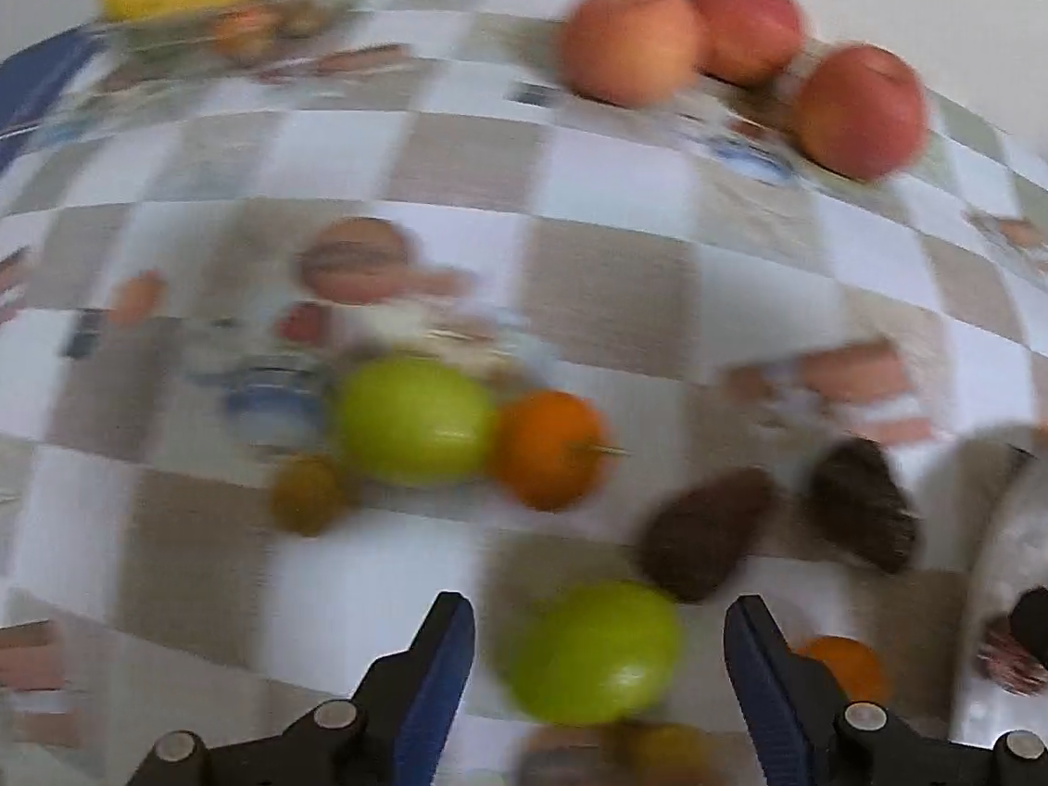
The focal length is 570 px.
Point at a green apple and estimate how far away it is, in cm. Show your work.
Pixel: (596, 653)
Opposite edges: (510, 653), (680, 653)
Apparent span = 680 − 510 = 170 px
Physical span ≈ 4.6 cm
Depth = focal length × physical span / apparent span = 570 × 4.6 / 170 = 15.4 cm
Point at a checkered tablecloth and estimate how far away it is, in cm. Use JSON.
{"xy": [612, 248], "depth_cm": 21.1}
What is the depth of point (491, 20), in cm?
26.3
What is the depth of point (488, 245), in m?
0.20
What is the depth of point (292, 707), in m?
0.15
